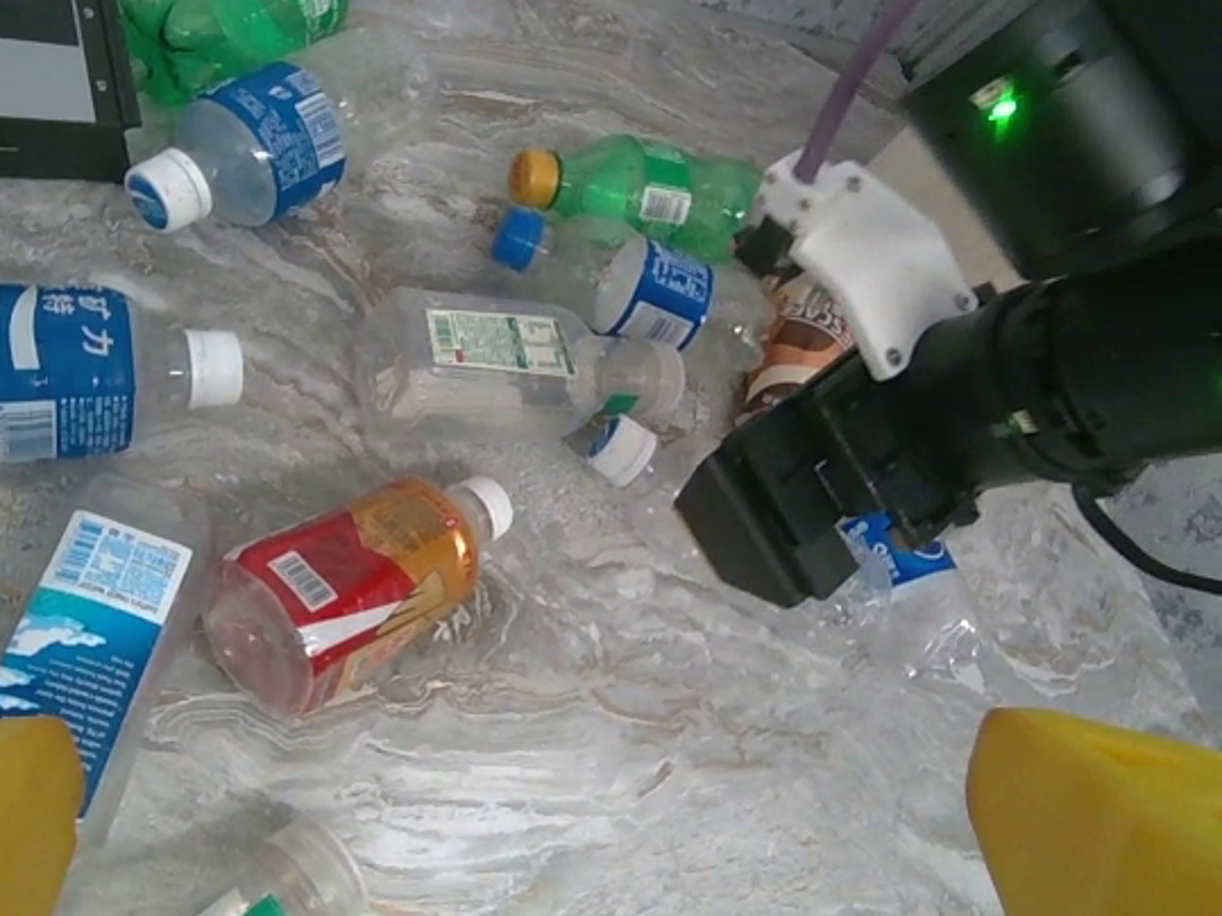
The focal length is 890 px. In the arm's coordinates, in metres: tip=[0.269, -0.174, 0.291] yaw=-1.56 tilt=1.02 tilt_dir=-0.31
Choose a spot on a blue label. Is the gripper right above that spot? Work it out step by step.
Blue label: pixel (21, 366)
Going straight down, the gripper lands at: (164, 861)
Offset right in the image ≈ -0.079 m
Offset up in the image ≈ 0.145 m
Image right, in the arm's axes = (cos(yaw), sin(yaw)) = (cos(-1.56), sin(-1.56)) = (0.011, -1.000)
Image up, in the arm's axes = (-sin(yaw), cos(yaw)) = (1.000, 0.011)
Move = offset right * image right + offset up * image up = -0.079 * (0.011, -1.000) + 0.145 * (1.000, 0.011) = (0.144, 0.081) m
New position = tip + move = (0.269, -0.174) + (0.144, 0.081) = (0.413, -0.093) m
Distance to move = sqrt(0.144^2 + 0.081^2) = 0.165 m
Lined up (within 0.02 m)? 0.165 >= 0.02, so no
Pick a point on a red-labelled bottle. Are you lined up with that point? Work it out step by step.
Red-labelled bottle: pixel (350, 586)
Going straight down, the gripper lands at: (164, 861)
Offset right in the image ≈ 0.039 m
Offset up in the image ≈ 0.086 m
Image right, in the arm's axes = (cos(yaw), sin(yaw)) = (cos(-1.56), sin(-1.56)) = (0.011, -1.000)
Image up, in the arm's axes = (-sin(yaw), cos(yaw)) = (1.000, 0.011)
Move = offset right * image right + offset up * image up = 0.039 * (0.011, -1.000) + 0.086 * (1.000, 0.011) = (0.086, -0.038) m
New position = tip + move = (0.269, -0.174) + (0.086, -0.038) = (0.355, -0.212) m
Distance to move = sqrt(0.086^2 + (-0.038)^2) = 0.094 m
Lined up (within 0.02 m)? 0.094 >= 0.02, so no
